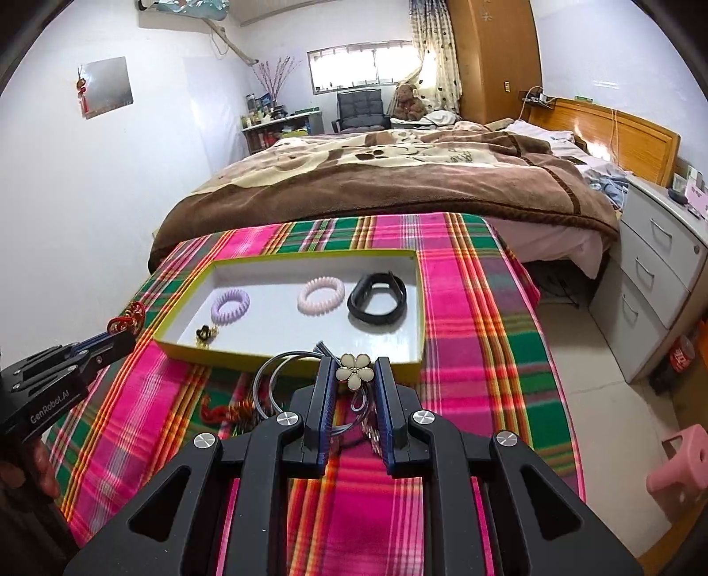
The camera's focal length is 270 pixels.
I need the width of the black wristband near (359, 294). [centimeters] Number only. 5.7
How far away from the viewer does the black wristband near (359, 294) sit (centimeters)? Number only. 27.2
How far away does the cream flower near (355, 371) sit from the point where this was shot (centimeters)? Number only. 11.7
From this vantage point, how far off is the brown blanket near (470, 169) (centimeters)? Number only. 78.8
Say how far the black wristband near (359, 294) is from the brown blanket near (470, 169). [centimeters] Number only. 78.1
